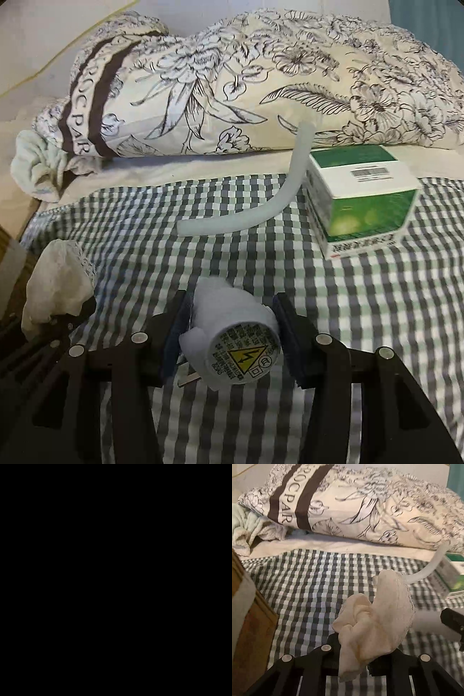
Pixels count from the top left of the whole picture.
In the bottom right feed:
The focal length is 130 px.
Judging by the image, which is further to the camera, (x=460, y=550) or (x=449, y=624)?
(x=460, y=550)

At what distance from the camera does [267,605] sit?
0.530 feet

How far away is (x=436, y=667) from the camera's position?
0.05 metres

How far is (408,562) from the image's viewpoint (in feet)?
0.97

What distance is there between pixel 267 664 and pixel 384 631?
0.607 ft

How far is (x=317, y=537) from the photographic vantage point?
0.41 metres

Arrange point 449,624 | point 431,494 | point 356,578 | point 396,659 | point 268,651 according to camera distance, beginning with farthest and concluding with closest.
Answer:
point 431,494, point 356,578, point 268,651, point 449,624, point 396,659

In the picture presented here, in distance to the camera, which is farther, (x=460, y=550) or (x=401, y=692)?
(x=460, y=550)

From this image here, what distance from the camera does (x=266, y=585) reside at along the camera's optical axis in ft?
0.81

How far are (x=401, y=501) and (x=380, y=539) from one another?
13.6cm

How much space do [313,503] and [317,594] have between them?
0.733 feet

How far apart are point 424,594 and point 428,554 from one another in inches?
7.05

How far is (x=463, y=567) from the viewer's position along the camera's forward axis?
0.590ft

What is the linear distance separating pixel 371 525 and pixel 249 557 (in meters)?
0.42

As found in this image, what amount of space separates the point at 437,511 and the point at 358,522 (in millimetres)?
289

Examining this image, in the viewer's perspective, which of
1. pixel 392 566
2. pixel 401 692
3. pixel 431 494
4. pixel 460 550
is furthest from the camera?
pixel 431 494

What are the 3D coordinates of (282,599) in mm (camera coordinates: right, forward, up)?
(-126, 223, -35)

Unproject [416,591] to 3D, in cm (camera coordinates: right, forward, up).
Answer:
(14.1, 23.5, -2.1)

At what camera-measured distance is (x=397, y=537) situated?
320 mm

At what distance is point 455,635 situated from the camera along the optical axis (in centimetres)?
10.7

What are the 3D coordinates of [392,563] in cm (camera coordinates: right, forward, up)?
(10.3, 28.9, 4.0)

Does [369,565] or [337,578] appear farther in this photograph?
[369,565]

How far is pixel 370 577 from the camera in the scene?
0.26 m
